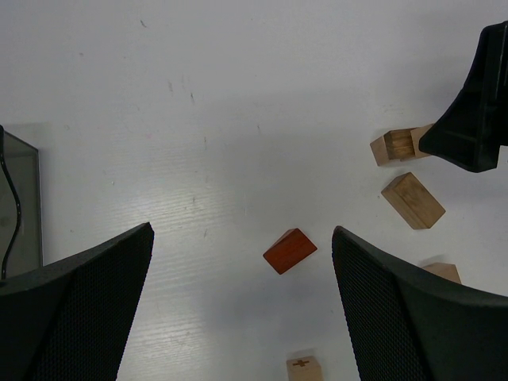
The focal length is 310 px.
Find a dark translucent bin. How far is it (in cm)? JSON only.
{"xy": [16, 206], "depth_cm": 29.6}
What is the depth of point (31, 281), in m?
0.08
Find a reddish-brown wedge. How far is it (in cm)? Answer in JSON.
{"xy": [290, 250], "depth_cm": 32.5}
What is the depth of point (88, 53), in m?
0.36
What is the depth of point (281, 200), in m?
0.35
